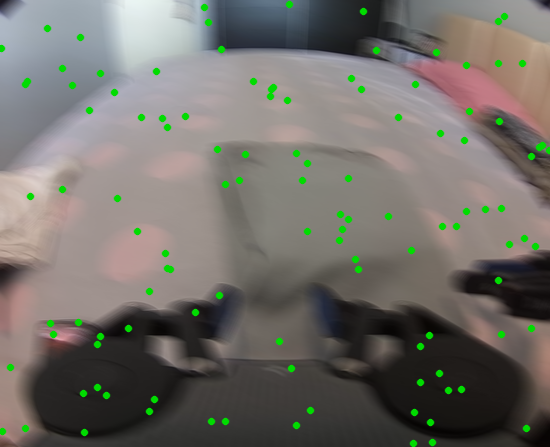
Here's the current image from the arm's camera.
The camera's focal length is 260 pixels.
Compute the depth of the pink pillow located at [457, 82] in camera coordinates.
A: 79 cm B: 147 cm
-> A
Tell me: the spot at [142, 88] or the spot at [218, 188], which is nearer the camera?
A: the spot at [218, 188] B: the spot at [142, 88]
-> A
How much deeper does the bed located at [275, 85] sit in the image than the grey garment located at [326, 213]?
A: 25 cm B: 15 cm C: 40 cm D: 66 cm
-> C
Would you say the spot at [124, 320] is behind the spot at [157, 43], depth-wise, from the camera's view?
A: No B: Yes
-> A
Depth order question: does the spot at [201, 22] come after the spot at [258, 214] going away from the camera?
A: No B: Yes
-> B
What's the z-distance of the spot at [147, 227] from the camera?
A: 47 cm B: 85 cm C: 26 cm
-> C
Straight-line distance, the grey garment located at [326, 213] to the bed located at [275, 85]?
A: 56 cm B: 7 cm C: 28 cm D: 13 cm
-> A
